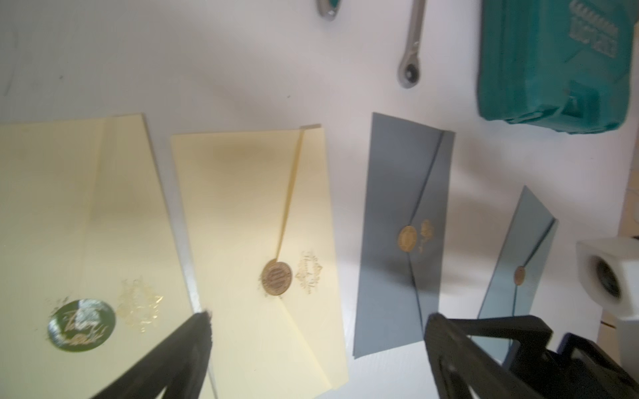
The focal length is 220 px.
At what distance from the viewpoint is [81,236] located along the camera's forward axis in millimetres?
133

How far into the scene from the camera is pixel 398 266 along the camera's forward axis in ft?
0.752

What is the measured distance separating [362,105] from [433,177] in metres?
0.109

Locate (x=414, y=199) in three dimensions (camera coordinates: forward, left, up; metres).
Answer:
(0.232, -0.099, -0.001)

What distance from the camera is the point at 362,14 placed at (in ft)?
0.638

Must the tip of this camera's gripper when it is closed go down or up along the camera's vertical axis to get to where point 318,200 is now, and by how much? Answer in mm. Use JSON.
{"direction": "up", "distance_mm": 49}

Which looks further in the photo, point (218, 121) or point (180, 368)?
point (218, 121)

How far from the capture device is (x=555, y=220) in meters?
0.351

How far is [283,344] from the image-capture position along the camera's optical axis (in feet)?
0.614

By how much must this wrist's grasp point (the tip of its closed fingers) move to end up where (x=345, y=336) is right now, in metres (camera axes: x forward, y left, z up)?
(0.116, -0.026, -0.072)

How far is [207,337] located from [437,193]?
9.47 inches

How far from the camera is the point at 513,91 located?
226mm

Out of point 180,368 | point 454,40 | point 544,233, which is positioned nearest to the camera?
point 180,368

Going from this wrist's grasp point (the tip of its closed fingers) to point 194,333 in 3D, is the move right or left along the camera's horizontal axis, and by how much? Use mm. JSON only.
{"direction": "left", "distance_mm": 47}

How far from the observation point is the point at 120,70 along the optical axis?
0.443 ft

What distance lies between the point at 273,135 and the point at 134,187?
95 millimetres

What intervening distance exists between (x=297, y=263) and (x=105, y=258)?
0.126 meters

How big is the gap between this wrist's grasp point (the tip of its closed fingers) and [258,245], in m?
0.093

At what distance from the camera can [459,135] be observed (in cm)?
25.2

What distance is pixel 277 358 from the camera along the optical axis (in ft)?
0.610

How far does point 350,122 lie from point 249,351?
0.643ft

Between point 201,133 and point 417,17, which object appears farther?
point 417,17

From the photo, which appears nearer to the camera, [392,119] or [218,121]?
[218,121]

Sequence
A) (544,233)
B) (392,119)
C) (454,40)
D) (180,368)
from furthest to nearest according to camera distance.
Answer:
(544,233) → (454,40) → (392,119) → (180,368)

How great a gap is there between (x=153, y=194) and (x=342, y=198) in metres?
0.139

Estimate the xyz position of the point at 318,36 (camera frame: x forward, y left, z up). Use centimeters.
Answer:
(18.0, 0.0, 12.3)

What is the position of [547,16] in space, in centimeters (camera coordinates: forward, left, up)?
(21.5, -22.1, 16.5)
